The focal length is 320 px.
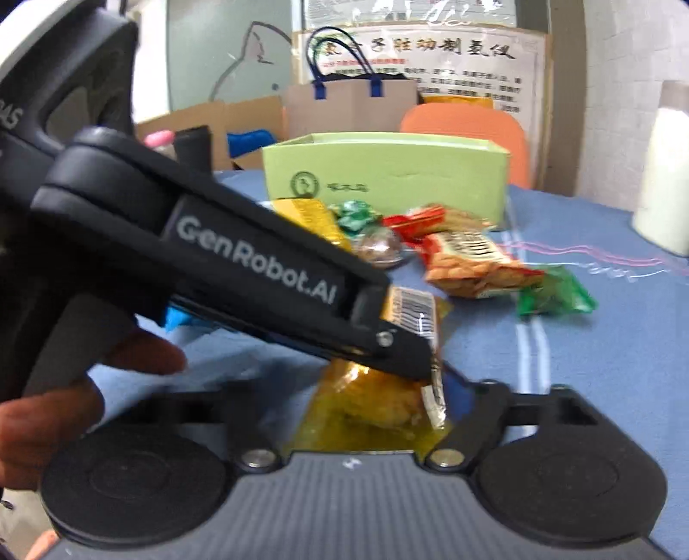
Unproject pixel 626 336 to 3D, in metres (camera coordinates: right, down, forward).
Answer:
(0.203, 0.036, 0.174)

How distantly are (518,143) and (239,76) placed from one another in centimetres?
122.5

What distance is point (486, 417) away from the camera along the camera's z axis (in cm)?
7.3

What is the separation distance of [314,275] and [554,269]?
201 mm

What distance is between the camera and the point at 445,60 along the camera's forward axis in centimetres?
88.6

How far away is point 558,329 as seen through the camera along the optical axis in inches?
7.47

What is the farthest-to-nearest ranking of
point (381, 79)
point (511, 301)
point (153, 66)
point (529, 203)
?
point (153, 66)
point (381, 79)
point (529, 203)
point (511, 301)

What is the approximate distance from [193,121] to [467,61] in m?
0.90

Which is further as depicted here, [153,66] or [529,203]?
[153,66]

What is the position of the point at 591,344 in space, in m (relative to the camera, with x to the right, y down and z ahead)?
(0.161, 0.038, 0.174)

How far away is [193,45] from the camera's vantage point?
1.13 metres

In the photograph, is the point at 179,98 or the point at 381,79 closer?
the point at 381,79

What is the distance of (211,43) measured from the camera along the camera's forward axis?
3.626 feet

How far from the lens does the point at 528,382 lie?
155 mm

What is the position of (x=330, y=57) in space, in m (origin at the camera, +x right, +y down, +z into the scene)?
(-0.093, -0.882, 1.000)

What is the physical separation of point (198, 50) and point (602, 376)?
6.058 feet

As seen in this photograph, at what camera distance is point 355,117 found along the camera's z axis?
0.89 meters

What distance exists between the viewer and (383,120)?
2.878ft

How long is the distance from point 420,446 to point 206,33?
1798mm

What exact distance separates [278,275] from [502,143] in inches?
32.91

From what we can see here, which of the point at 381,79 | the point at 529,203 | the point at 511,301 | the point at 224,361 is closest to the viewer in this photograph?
the point at 224,361

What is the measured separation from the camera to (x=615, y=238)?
0.33m

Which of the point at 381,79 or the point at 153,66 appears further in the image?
the point at 153,66
